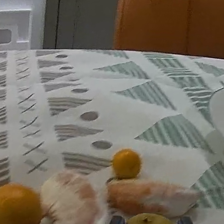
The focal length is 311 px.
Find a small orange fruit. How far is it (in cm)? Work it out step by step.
Pixel: (126, 163)
Edge pixels: (111, 165), (141, 162)
Apparent span = √((141 - 111)² + (165 - 162)²) = 30 px
Real span ≈ 2.5 cm
Depth = focal length · real span / apparent span = 311 · 2.5 / 30 = 25.9 cm
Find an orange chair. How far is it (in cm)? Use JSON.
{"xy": [190, 14], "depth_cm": 78.0}
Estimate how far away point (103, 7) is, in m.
1.52
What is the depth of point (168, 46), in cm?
76.1
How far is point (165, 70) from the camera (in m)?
0.46
